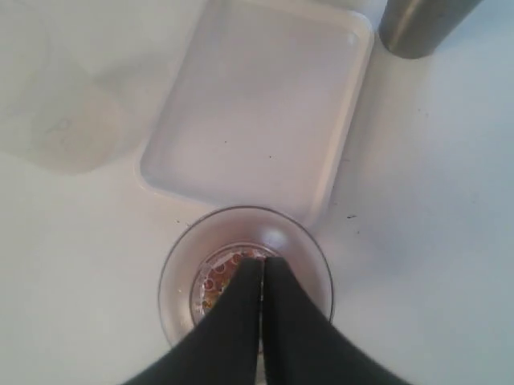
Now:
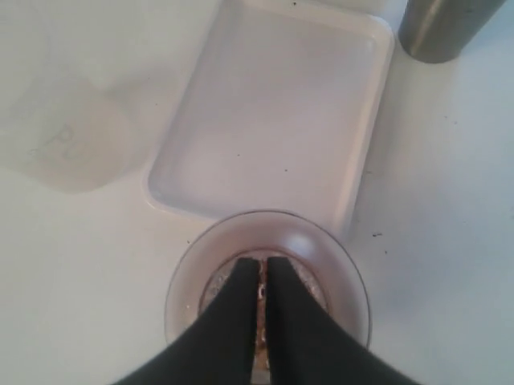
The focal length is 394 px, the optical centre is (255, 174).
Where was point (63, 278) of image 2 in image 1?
[61, 254]
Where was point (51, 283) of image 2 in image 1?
[50, 258]
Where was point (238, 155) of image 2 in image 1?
[225, 142]
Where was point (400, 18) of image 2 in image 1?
[380, 15]
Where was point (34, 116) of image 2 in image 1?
[35, 106]
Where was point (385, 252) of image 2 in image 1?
[357, 234]
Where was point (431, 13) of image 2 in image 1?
[408, 12]
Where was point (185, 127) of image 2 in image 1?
[176, 115]
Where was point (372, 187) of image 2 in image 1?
[348, 175]
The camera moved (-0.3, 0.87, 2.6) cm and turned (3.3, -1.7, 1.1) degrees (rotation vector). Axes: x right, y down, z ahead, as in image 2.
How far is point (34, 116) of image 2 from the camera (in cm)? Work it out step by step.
Match in image 1: (35, 106)
Lens distortion: small
Without the rotation = (35, 106) rotated by (-3.3, 1.7, -1.1) degrees = (51, 134)
Shift in y = 134 − 116 = 18 px
Pixels from centre = 134 − 174 = -40 px
Depth = (focal length × move down − pixels from centre × move ahead) ÷ shift = (394 × 0.87 − (-40) × 2.6) ÷ 18 = (342.78 − (-104)) ÷ 18 = 446.78 ÷ 18 = 24.8 cm
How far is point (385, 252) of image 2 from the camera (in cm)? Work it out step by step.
Match in image 1: (357, 234)
Lens distortion: small
Without the rotation = (357, 234) rotated by (-3.3, 1.7, -1.1) degrees = (372, 256)
Shift in x = 372 − 385 = -13 px
Pixels from centre = 372 − 255 = 117 px
Depth = (focal length × move right − pixels from centre × move ahead) ÷ shift = (394 × (-0.3) − 117 × 2.6) ÷ (-13) = (-118.2 − 304.2) ÷ (-13) = -422.4 ÷ (-13) = 32.5 cm
